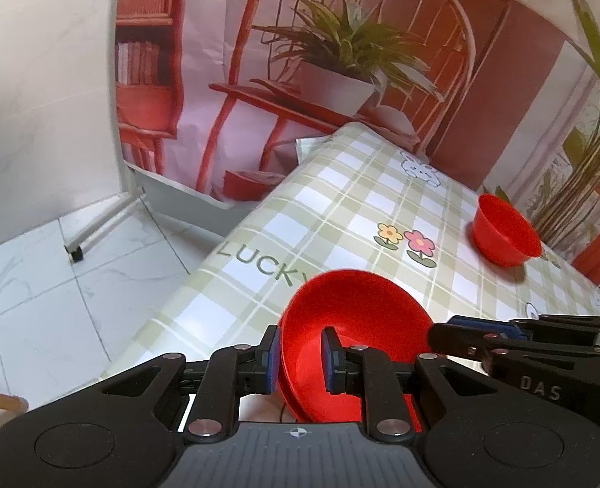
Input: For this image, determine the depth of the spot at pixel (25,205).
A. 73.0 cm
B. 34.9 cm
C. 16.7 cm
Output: A.
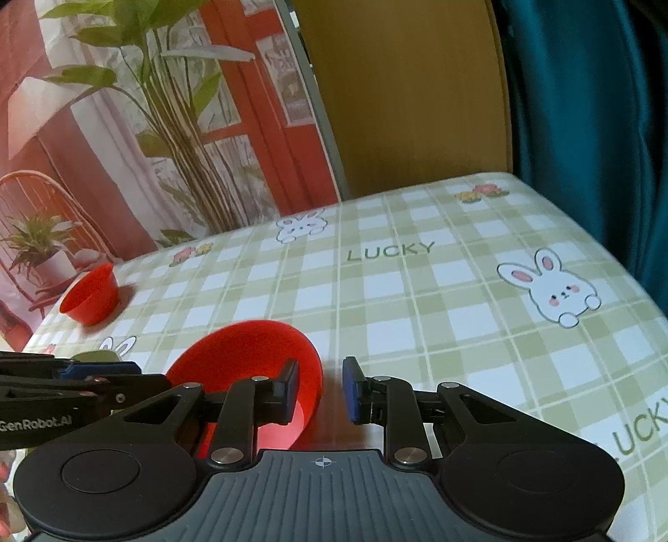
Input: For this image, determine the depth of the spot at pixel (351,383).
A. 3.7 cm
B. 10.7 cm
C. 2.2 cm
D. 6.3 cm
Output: B.
